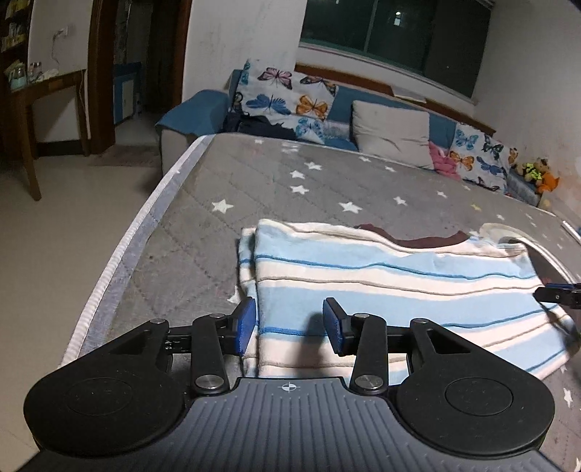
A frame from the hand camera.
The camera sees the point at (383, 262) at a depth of 0.23 metres.
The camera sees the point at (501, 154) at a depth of 1.65 metres.
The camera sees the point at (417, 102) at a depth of 1.84 metres.
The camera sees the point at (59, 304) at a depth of 0.80 metres.
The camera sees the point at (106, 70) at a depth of 1.60 metres.
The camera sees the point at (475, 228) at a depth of 0.38 metres.
